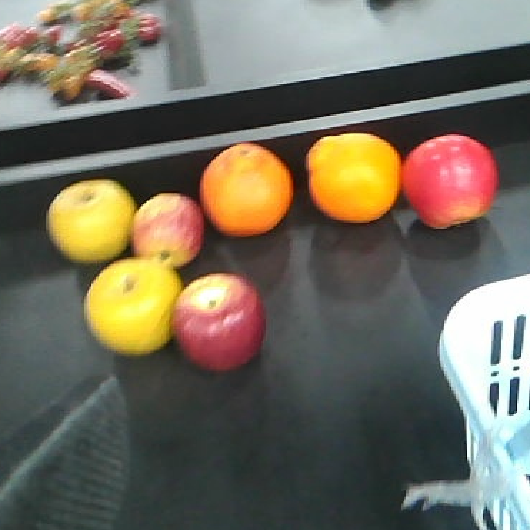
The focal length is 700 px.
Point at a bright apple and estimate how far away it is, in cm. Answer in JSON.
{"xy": [450, 169], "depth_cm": 66.3}
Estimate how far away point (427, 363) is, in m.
0.597
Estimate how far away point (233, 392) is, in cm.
58.7
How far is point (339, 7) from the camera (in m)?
1.096
